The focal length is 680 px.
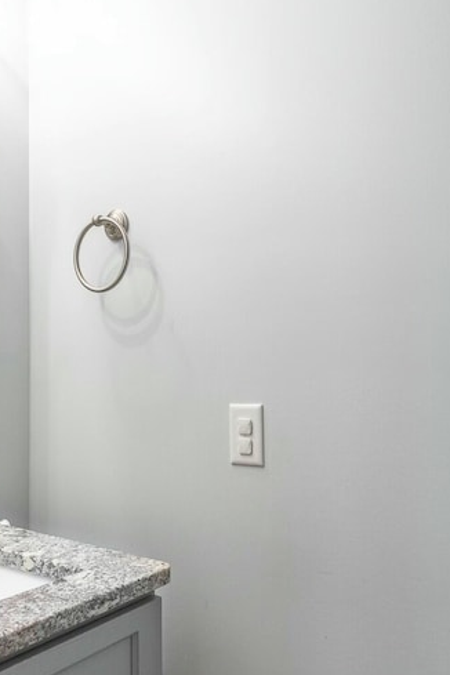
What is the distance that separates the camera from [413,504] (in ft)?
3.78

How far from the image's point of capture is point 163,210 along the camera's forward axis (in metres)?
1.46

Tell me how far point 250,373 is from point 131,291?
13.7 inches

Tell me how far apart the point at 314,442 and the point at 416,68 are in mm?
658

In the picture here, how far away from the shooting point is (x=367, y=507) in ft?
3.91

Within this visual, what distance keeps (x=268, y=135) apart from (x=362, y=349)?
45 centimetres

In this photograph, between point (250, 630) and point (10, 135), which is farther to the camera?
point (10, 135)

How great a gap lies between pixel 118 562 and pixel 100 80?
1058 millimetres

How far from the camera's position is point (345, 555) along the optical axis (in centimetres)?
121

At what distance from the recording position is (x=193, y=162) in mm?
1415

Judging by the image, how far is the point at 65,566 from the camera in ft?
3.91

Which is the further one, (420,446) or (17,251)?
(17,251)

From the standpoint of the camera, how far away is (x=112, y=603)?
1.07m

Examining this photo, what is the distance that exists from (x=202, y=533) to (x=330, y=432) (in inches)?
14.1

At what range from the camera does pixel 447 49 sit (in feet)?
3.79

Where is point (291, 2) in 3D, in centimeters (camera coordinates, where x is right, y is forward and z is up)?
(12, 131, 62)

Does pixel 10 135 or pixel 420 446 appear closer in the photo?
pixel 420 446

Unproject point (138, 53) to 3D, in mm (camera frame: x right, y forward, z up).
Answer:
(-189, 1510, 612)

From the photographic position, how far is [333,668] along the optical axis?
3.97 feet

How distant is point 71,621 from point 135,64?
1.15 metres

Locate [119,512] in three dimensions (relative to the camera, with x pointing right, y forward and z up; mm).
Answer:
(-237, 1497, -393)
